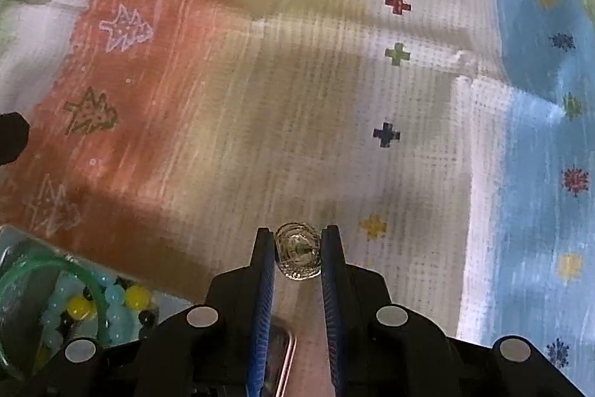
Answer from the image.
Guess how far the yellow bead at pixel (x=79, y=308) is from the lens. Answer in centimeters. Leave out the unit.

18.5

